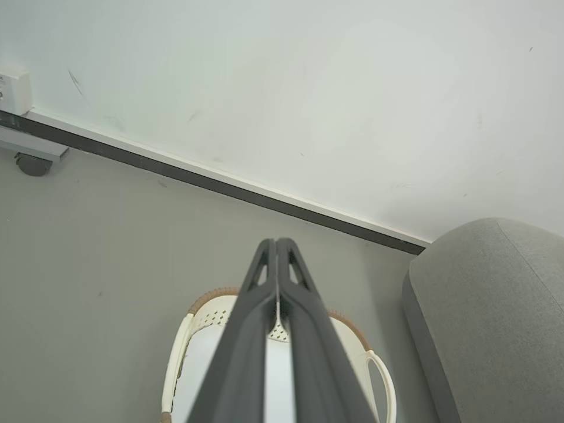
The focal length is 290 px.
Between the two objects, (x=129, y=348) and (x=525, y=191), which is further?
(x=525, y=191)

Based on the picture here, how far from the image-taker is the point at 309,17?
55.8 cm

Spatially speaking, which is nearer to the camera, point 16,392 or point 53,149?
point 16,392

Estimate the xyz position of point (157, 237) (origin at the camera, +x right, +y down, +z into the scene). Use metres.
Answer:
(-0.276, 0.057, 0.626)

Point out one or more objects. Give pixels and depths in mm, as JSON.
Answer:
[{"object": "grey sofa", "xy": [510, 329], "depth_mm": 449}, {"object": "cream basket", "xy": [175, 363], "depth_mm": 304}, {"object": "grey floor", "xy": [40, 265], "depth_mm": 482}]

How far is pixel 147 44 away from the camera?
58.1 centimetres

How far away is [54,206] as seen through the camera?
576 millimetres

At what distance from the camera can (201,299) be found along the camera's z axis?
1.274ft

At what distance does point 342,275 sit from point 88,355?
587mm

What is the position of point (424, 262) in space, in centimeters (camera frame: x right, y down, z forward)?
(32.6, 11.6, 66.1)

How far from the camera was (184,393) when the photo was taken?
1.218 ft

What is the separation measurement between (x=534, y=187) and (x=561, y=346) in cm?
57.4

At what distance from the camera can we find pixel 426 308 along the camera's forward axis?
0.612 metres

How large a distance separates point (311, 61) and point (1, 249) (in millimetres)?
688

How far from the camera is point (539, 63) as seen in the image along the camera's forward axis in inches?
23.82

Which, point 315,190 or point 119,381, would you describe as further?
point 315,190

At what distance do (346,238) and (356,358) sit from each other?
0.479 m

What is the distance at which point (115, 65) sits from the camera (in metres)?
0.605
